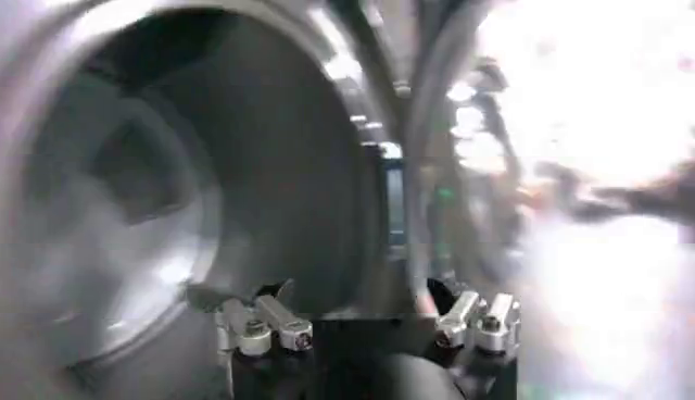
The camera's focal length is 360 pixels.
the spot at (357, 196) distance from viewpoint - 0.56 meters
